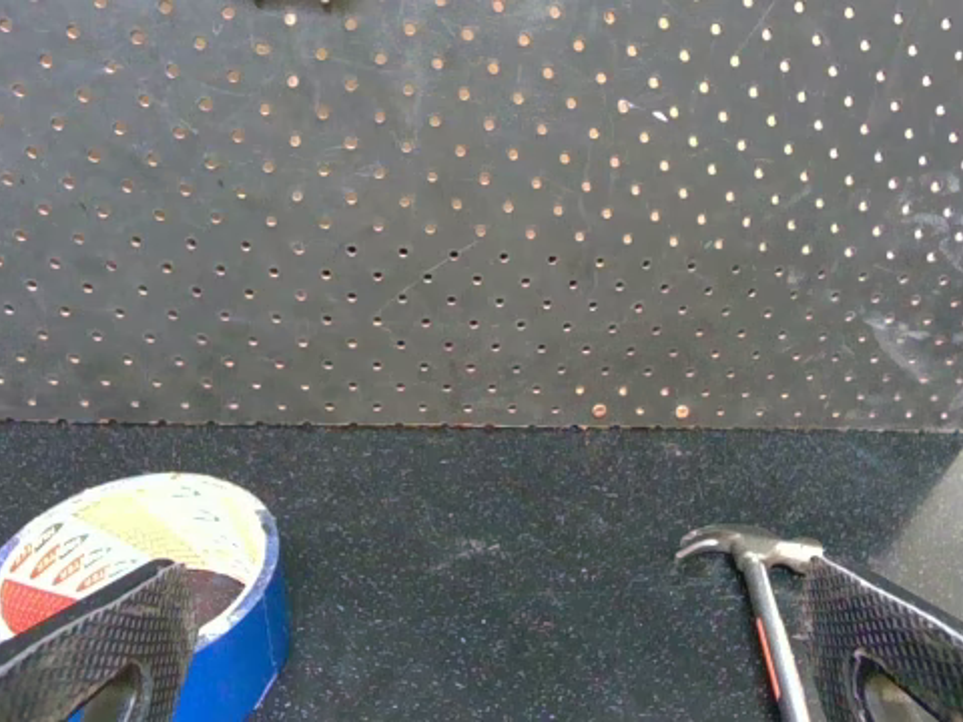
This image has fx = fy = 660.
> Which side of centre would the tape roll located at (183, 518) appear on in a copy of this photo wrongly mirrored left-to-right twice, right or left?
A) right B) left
B) left
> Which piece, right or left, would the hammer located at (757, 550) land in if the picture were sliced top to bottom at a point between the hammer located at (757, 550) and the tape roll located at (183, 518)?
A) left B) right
B) right
